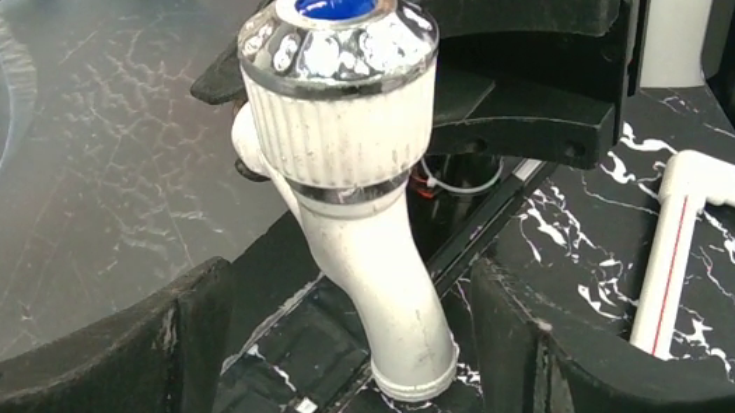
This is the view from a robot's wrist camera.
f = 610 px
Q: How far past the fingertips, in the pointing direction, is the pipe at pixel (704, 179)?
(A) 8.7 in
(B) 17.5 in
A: (A)
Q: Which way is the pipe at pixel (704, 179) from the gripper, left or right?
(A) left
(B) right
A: (B)
